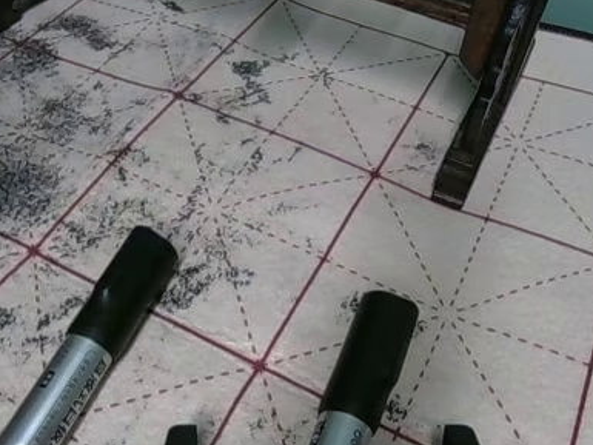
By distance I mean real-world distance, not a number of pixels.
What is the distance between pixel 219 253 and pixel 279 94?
97 mm

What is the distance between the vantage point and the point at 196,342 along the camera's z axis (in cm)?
21.0

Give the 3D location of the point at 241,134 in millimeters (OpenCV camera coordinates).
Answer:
(-25, -39, 275)

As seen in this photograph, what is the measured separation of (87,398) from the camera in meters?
0.188

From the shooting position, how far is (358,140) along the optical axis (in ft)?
0.901

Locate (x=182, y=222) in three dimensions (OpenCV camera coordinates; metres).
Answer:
(-0.046, 0.000, 0.243)

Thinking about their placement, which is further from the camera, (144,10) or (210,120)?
(144,10)

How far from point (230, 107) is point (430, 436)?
17.2 cm

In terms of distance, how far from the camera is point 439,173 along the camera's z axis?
246 millimetres

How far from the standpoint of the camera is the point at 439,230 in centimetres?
24.3

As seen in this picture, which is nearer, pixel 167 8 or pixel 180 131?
pixel 180 131

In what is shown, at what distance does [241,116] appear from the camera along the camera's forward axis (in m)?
0.283

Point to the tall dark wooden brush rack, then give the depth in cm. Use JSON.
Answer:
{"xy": [504, 54], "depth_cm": 21.8}

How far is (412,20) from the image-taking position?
1.106 ft

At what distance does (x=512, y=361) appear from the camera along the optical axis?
0.206m

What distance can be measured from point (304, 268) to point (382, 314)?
4.3 cm

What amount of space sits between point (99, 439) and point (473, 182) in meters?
0.178

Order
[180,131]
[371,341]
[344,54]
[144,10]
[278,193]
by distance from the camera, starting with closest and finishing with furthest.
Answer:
[371,341] < [278,193] < [180,131] < [344,54] < [144,10]
